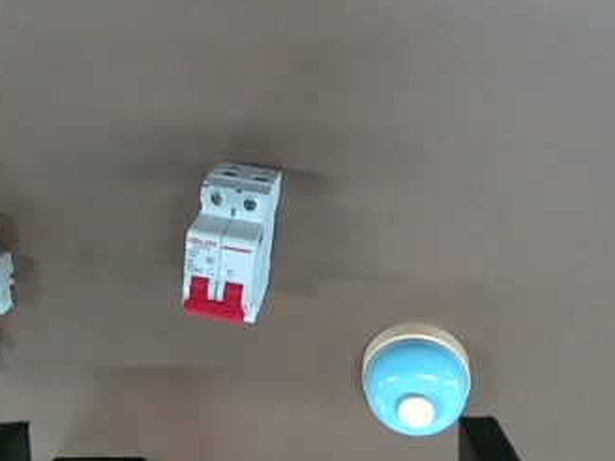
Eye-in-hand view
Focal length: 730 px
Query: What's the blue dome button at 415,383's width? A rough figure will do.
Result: 6 centimetres
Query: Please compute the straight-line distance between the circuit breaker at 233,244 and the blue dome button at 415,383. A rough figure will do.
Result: 14 centimetres
